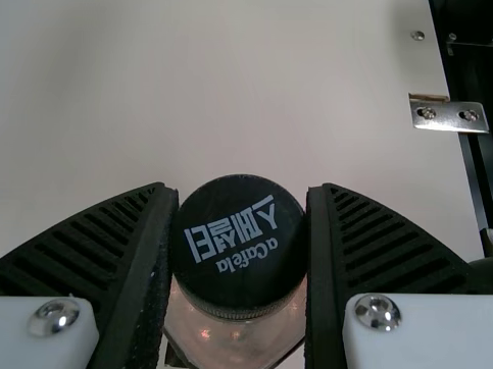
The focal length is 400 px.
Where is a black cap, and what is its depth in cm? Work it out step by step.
Location: (240, 228)
Endpoints: (239, 175), (239, 318)
Size in pixels = 318 - 175 = 143 px
True size ≈ 4.0 cm
Distance from the camera = focal length * true size / size in pixels = 400 * 4.0 / 143 = 11.2 cm
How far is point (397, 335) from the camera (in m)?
0.06
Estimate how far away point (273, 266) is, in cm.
10.7
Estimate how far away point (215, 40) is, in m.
0.39
